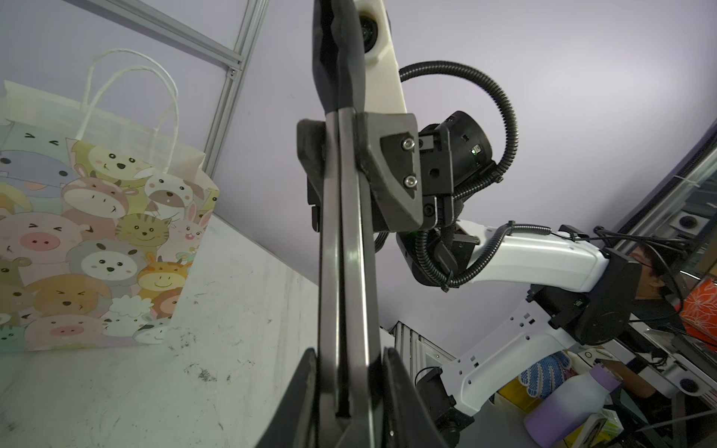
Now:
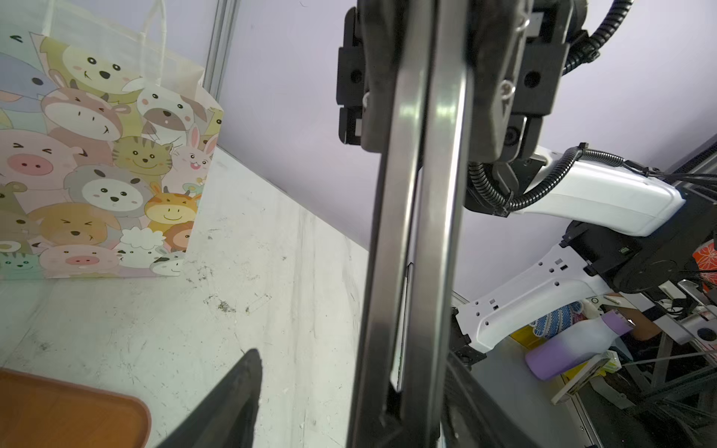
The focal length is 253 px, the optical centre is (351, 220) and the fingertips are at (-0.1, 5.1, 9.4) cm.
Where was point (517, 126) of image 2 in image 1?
[431, 203]
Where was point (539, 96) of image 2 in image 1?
[442, 183]
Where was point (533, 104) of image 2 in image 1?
[440, 188]
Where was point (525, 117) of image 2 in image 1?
[436, 197]
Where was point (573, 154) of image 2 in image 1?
[502, 231]
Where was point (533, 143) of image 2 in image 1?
[449, 214]
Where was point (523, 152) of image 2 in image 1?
[445, 222]
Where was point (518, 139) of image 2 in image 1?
[434, 212]
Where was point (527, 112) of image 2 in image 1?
[438, 193]
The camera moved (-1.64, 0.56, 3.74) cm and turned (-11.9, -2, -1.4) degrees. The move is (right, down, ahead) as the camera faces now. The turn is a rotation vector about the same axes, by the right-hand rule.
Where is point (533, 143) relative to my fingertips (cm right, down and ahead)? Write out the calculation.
Same point in image 1: (449, 214)
Lens distortion: small
With the camera's turn undone = (449, 214) rotated by (11.9, 2, 1.4) degrees = (463, 163)
Parallax in x = 463 - 533 = -70 px
Pixels from centre = 463 - 351 = 112 px
Depth = (focal length · move right - pixels from centre · move ahead) / parallax = (253 · (-1.64) - 112 · 3.74) / (-70) = (-414.92 - 418.88) / (-70) = -833.8 / (-70) = 11.9 cm
Right of the camera ≈ 8.6 cm
Down from the camera ≈ -3.4 cm
From the fingertips = (right, down, depth) - fingertips = (8.6, -3.4, 11.9) - (-0.1, 5.1, 9.4) = (8.7, -8.5, 2.5) cm
Is that point where the fingertips would close? no
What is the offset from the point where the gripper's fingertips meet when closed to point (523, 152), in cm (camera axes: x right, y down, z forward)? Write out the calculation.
Same point in image 1: (445, 222)
Lens distortion: small
With the camera's turn undone = (445, 222) rotated by (11.9, 2, 1.4) degrees = (458, 171)
Parallax in x = 458 - 523 = -65 px
Pixels from centre = 458 - 351 = 107 px
Depth = (focal length · move right - pixels from centre · move ahead) / parallax = (253 · (-1.64) - 107 · 3.74) / (-65) = (-414.92 - 400.18) / (-65) = -815.1 / (-65) = 12.5 cm
Right of the camera ≈ 8.5 cm
Down from the camera ≈ -3.2 cm
From the fingertips = (right, down, depth) - fingertips = (8.5, -3.2, 12.5) - (-0.1, 5.1, 9.4) = (8.6, -8.3, 3.1) cm
Is that point where the fingertips would close? no
